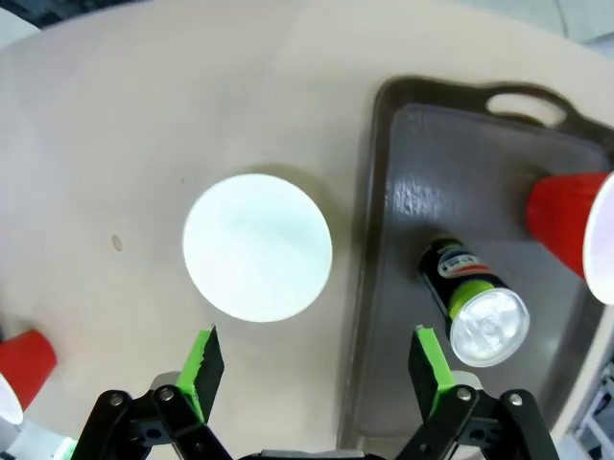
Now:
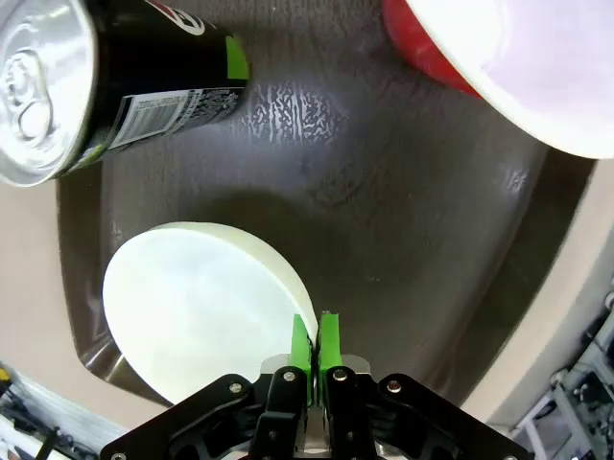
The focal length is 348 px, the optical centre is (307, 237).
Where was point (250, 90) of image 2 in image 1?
hidden
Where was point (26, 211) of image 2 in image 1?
[281, 361]
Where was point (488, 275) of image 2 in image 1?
[572, 325]
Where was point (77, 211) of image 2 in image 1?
[357, 355]
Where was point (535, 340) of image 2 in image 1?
[598, 350]
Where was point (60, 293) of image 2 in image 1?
[308, 410]
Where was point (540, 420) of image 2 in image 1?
[599, 414]
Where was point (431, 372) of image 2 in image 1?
[548, 385]
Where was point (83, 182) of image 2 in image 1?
[362, 336]
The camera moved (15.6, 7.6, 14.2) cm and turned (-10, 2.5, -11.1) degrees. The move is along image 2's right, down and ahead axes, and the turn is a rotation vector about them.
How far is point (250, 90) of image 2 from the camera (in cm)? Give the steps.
In image 1: hidden, so can't triangulate
Estimated depth: about 16.0 cm
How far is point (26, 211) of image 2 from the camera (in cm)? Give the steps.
In image 1: (281, 361)
Lens distortion: too large to triangulate
Estimated depth: about 20.4 cm
